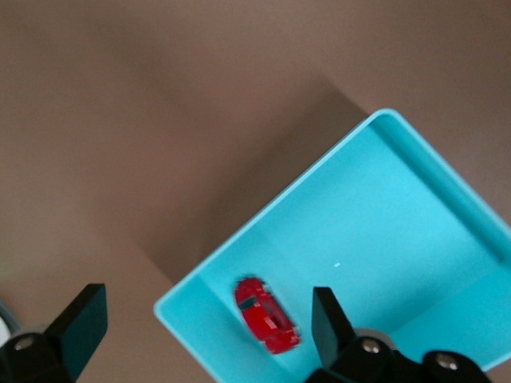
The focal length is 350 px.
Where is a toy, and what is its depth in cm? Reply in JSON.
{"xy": [265, 312], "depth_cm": 39.4}
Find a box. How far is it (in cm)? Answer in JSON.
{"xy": [433, 192], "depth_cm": 38.3}
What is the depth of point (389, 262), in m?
0.411
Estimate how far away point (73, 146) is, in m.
0.484
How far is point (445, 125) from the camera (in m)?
0.370
